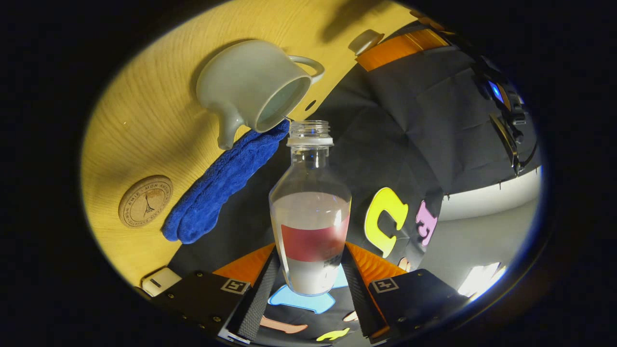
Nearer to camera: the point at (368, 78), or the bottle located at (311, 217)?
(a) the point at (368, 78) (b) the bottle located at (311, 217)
b

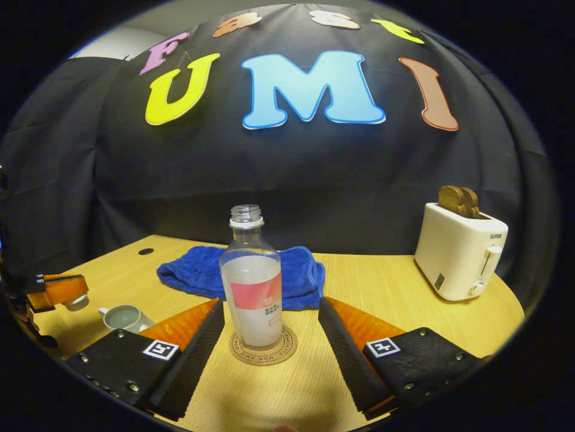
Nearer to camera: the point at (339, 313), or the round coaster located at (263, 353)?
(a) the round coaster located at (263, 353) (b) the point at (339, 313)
b

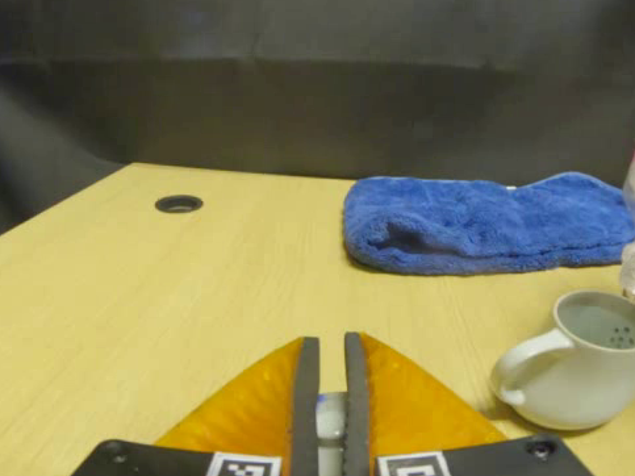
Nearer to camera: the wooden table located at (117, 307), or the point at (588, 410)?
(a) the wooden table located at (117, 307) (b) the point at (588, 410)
b

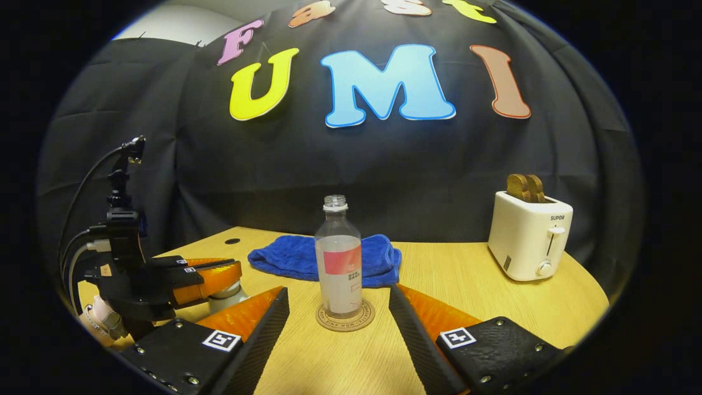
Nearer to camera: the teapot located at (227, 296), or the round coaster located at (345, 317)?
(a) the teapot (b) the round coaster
a

